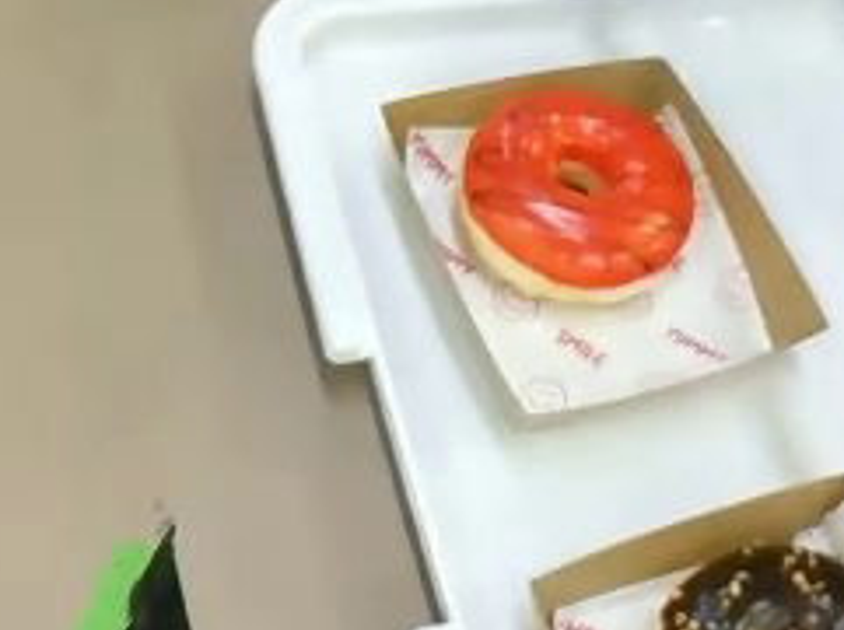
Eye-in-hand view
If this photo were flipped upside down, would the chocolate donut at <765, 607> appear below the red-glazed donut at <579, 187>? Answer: No
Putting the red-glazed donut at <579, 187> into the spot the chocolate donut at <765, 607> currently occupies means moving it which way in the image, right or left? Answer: Right
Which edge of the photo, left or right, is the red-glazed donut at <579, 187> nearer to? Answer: Right
